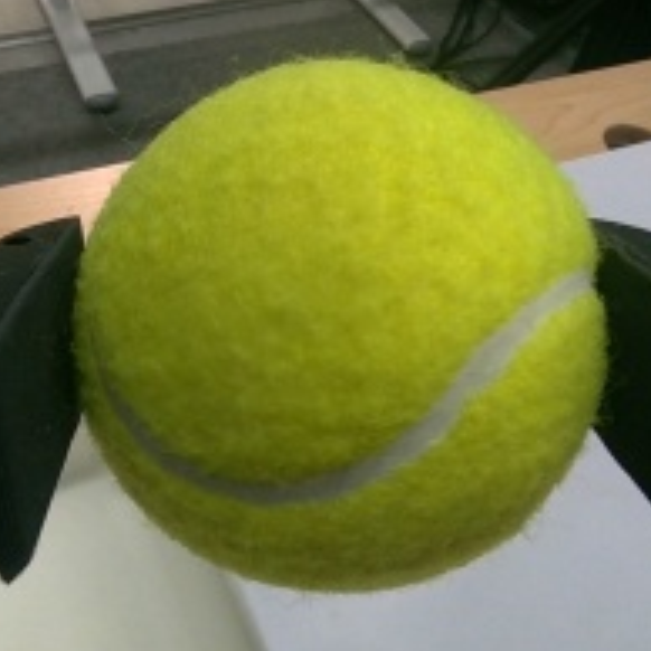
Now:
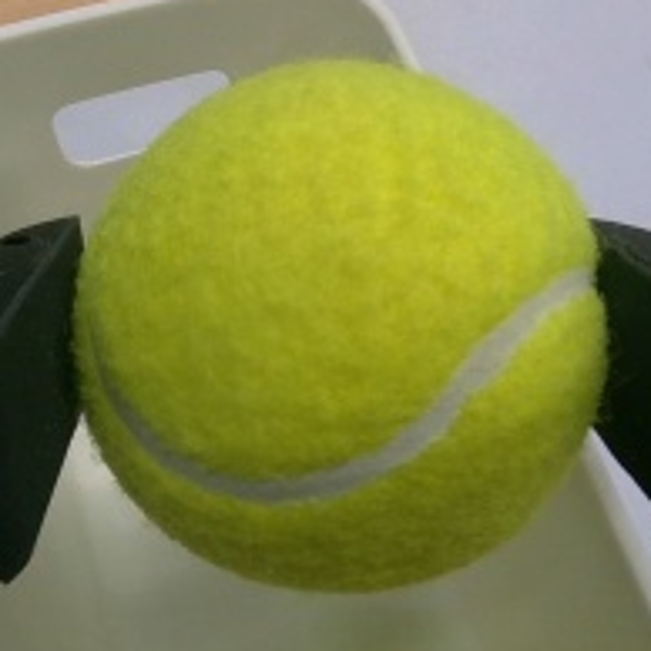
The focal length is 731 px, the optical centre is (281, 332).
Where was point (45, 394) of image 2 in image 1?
on the gripper
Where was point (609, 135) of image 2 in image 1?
hidden
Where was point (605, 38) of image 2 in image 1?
hidden
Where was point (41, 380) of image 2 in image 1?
on the gripper
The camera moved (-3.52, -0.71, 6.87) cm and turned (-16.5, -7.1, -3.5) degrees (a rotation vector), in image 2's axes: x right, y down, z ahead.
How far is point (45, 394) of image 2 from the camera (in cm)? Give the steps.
Match in image 1: it moves with the camera, so can't triangulate
Estimated depth ~ 8.7 cm
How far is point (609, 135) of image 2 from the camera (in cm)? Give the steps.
Match in image 1: hidden, so can't triangulate
Estimated depth ~ 24.7 cm
